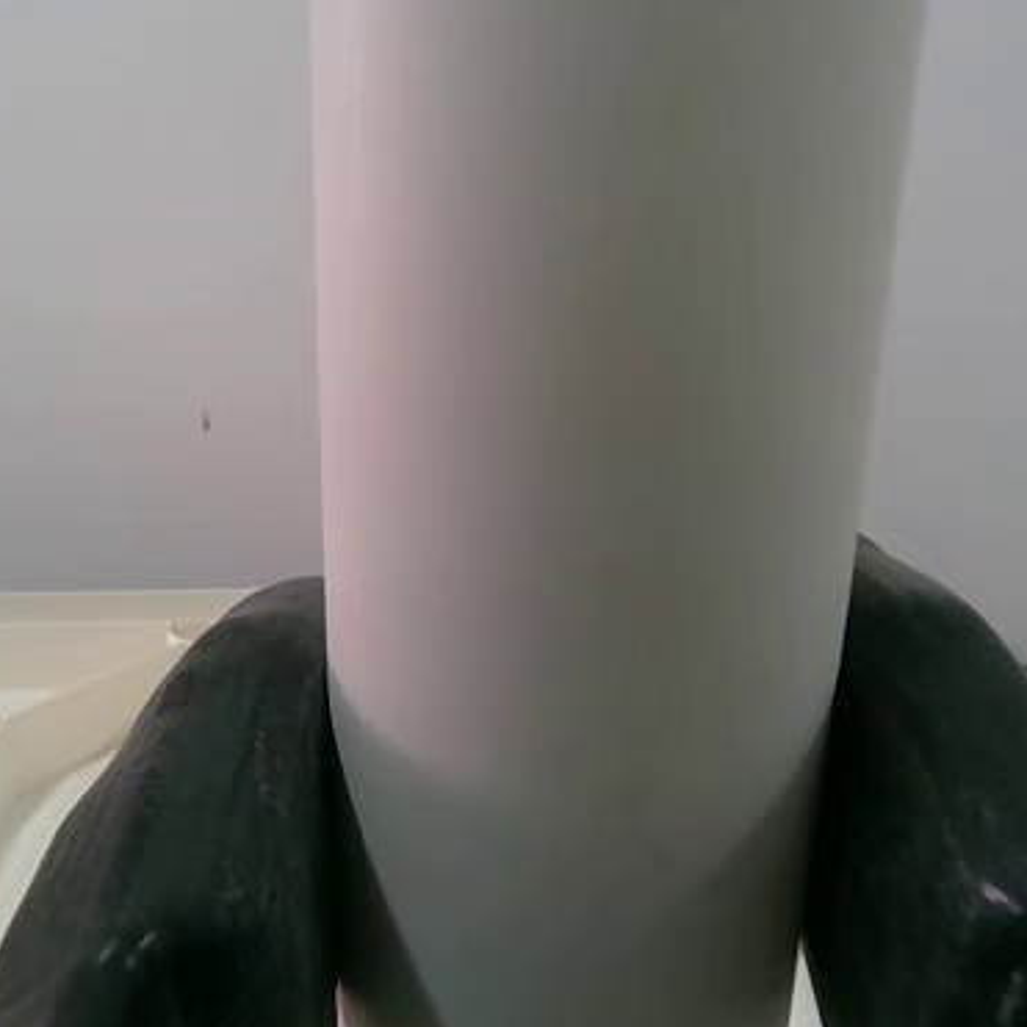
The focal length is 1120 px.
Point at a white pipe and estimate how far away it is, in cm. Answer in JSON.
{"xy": [615, 65], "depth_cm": 5.5}
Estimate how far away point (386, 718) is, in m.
0.066
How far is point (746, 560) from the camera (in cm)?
6.1
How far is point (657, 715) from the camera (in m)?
0.062
